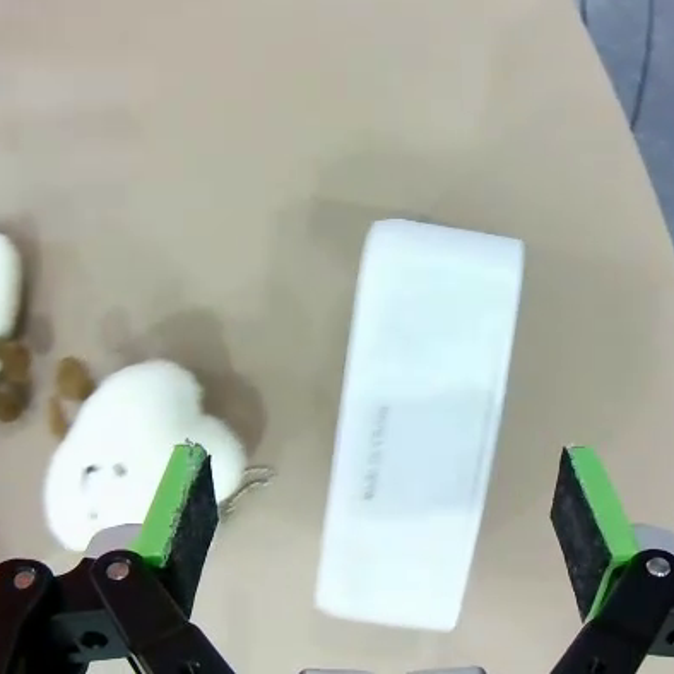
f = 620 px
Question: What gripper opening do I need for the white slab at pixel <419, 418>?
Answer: Approximately 1.9 inches.

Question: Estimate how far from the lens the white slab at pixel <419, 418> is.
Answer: Approximately 7.1 inches.

